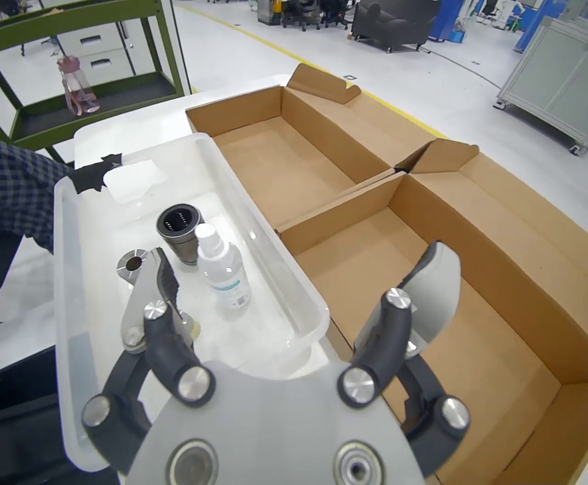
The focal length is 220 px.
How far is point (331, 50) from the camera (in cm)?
280.4
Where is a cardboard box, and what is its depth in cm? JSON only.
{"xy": [301, 145], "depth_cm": 44.9}
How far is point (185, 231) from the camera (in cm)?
25.2
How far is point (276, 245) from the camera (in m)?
0.208
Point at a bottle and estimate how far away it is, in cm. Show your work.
Position in the image: (219, 258)
Opposite edges: (202, 270), (242, 259)
Size in pixels = √((242 - 202)² + (270 - 259)²) = 41 px
Actual size ≈ 3.5 cm
Distance from the camera = focal length × actual size / size in pixels = 220 × 3.5 / 41 = 18.8 cm
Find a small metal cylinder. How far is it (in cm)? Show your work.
Position in the image: (176, 222)
Opposite edges: (175, 253), (183, 204)
Size in pixels = √((183 - 175)² + (253 - 204)²) = 50 px
Actual size ≈ 6.1 cm
Distance from the camera = focal length × actual size / size in pixels = 220 × 6.1 / 50 = 26.8 cm
